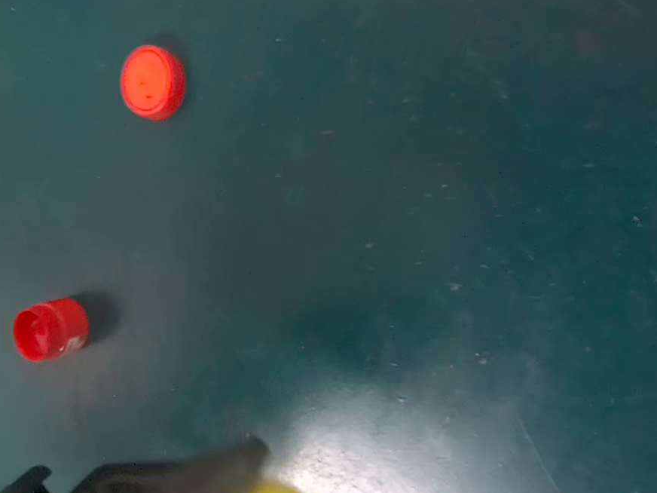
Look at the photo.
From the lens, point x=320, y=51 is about 25.6 centimetres away.
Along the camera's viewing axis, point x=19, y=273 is 31.1 centimetres out.
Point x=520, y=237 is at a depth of 23.7 centimetres.
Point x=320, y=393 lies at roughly 26.1 centimetres from the camera.
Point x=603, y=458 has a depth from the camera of 23.0 centimetres.
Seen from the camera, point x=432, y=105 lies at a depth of 24.4 centimetres.
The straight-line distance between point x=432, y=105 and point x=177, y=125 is 13.0 centimetres.
